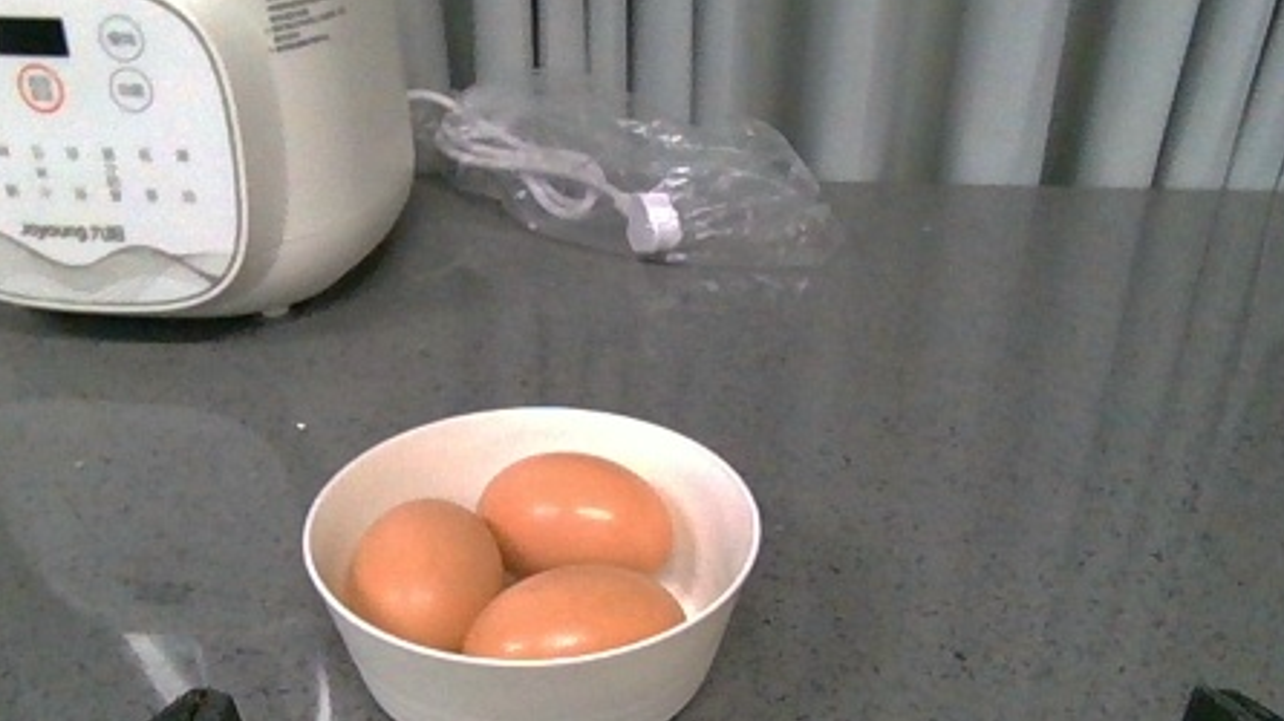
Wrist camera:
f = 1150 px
3D distance between the round white bowl at [575, 708] and the egg at [569, 609] (inches): 0.9
the egg at [569, 609] distance from lens (inches): 10.8
the egg at [569, 609] long side (inches): 1.9
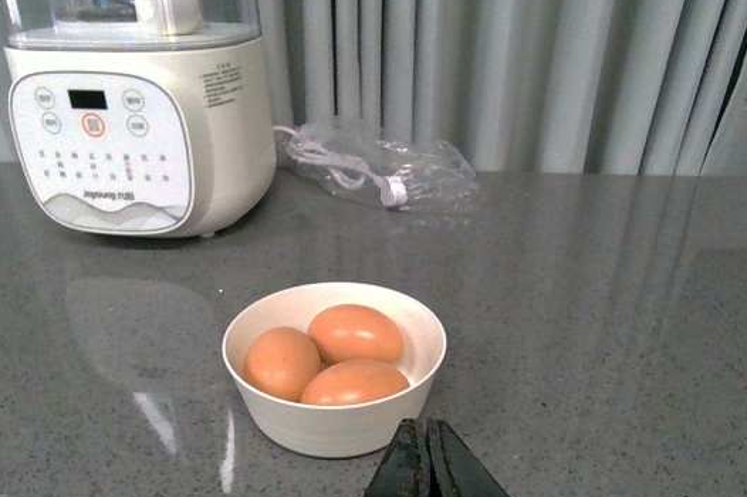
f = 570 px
3D distance between the egg at [351, 382] and the round white bowl at [310, 429] (inches): 1.2
the round white bowl at [310, 429] distance from lens (inches): 10.6
